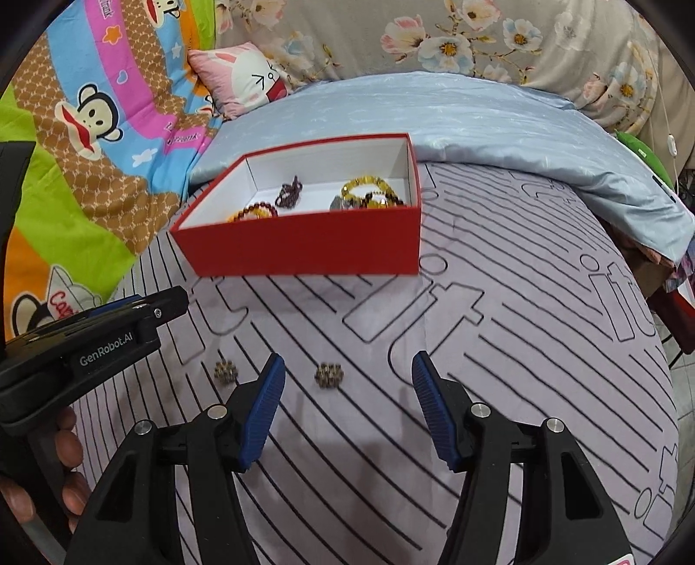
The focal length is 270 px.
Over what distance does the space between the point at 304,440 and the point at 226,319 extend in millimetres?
126

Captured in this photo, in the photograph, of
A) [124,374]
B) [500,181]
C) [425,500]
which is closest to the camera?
[425,500]

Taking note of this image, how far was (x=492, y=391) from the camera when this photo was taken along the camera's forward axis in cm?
14.6

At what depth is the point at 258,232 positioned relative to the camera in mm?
200

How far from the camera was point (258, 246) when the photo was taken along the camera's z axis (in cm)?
21.2

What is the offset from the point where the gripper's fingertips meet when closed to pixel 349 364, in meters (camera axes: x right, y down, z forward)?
(-0.001, 0.012, 0.048)

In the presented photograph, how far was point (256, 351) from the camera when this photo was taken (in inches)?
7.62

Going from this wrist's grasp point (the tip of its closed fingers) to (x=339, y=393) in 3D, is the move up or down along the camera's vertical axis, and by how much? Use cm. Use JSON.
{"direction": "down", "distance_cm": 2.8}

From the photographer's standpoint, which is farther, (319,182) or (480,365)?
(319,182)

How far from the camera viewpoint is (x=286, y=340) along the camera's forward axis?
0.197m

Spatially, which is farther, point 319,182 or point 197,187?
point 197,187

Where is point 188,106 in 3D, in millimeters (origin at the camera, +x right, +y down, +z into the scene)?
(-488, -565, 564)

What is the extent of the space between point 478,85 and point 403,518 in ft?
3.693

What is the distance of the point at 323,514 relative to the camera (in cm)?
11.5

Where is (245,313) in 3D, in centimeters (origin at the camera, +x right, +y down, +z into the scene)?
(-8.9, 1.8, 21.9)

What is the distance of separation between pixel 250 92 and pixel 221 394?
974mm

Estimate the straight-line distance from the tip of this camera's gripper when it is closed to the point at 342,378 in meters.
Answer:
0.047

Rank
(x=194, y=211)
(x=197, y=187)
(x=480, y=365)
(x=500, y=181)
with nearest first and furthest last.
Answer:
(x=480, y=365), (x=194, y=211), (x=500, y=181), (x=197, y=187)

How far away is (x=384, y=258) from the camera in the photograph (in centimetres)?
20.7

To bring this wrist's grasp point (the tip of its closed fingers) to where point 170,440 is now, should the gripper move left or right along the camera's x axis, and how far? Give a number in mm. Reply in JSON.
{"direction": "left", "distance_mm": 58}

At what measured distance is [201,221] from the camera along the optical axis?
257mm

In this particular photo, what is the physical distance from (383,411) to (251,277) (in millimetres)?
170

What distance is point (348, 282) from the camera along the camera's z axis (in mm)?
222

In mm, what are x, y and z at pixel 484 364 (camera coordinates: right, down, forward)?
(91, 48, 159)

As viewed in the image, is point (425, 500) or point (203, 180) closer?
point (425, 500)

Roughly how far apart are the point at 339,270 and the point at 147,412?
0.694ft

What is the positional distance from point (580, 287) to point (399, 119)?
0.417m
